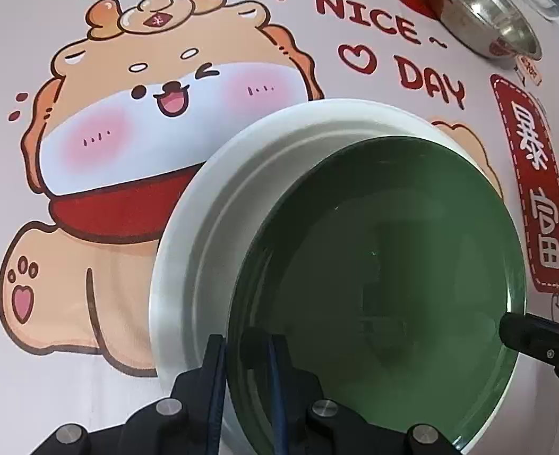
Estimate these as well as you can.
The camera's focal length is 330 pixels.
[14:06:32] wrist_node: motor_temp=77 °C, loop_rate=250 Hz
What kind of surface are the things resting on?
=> They are on a pale surface printed with a cartoon and red lettering.
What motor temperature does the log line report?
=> The log line reports a motor temperature of 77 °C.
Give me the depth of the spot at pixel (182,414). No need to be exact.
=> From the look of it, the spot at pixel (182,414) is 68 mm from the camera.
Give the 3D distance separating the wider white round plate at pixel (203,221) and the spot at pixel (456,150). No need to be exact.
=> As the crow flies, the wider white round plate at pixel (203,221) to the spot at pixel (456,150) is 160 mm.
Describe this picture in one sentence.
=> A glossy dark green round plate sits over a wider white one on a surface printed with a winking cartoon dog, with black gripper parts at the edges and part of a shiny metal container at the top right.
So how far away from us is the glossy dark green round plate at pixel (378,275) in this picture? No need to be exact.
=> The glossy dark green round plate at pixel (378,275) lies at roughly 149 mm from the camera.
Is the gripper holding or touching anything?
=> The black gripper parts are at the rim of the green plate and seem to be touching it, though a firm grip isn't clear.
